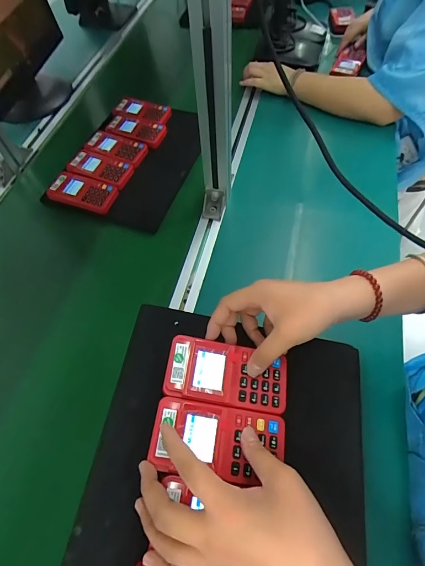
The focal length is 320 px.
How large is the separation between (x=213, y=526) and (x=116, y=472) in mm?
112

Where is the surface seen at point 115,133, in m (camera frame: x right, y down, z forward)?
(-0.203, -0.312, 0.673)

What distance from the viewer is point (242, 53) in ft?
3.183

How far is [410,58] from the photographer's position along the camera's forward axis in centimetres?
58.2

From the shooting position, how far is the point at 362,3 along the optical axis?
95.1 cm

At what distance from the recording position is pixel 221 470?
283 millimetres

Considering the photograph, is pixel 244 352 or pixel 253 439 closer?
pixel 253 439

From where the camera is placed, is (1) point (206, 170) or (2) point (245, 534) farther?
(1) point (206, 170)

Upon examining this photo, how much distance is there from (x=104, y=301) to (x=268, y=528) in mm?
718

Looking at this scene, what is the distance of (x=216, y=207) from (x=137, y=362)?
13.52 inches

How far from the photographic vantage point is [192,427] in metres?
0.297

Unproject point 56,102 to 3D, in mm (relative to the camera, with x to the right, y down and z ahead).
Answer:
(-392, -452, 805)

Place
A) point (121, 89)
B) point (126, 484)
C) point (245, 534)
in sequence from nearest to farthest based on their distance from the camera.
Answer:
point (245, 534), point (126, 484), point (121, 89)

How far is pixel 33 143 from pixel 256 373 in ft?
2.317

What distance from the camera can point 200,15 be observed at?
36.2 centimetres

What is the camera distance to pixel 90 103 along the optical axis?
97.2cm

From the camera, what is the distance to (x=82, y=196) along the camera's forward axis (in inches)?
23.05

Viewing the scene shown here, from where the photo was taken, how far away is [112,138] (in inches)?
26.26

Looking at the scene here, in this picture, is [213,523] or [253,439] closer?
[213,523]

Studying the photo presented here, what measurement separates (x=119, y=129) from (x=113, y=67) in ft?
1.498

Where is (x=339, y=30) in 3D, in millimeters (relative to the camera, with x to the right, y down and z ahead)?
(348, -690, 879)

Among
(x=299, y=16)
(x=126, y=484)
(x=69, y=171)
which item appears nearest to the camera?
(x=126, y=484)

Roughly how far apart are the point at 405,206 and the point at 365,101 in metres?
0.640
